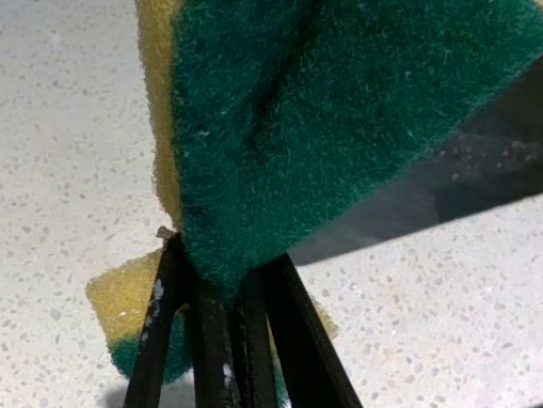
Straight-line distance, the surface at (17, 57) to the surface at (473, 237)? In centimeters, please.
About 28.5 centimetres

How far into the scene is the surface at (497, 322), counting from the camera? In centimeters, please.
About 35.3 centimetres

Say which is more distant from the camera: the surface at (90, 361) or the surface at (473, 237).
The surface at (473, 237)

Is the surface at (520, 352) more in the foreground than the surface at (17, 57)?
Yes

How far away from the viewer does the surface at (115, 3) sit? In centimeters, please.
About 45.6 centimetres

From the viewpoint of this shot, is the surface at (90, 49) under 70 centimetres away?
Yes

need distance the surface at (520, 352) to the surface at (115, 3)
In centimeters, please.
About 31.7 centimetres

